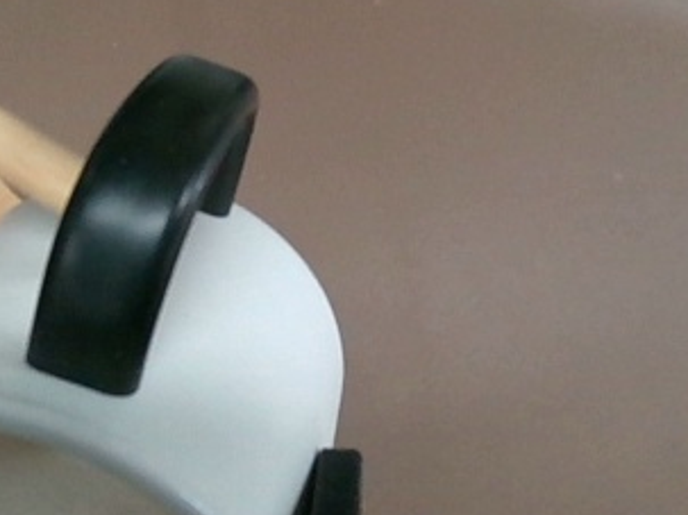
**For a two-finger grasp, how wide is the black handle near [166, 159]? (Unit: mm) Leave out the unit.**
16

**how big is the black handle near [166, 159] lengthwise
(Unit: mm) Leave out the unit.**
52

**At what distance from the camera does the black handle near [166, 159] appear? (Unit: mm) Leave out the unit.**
122

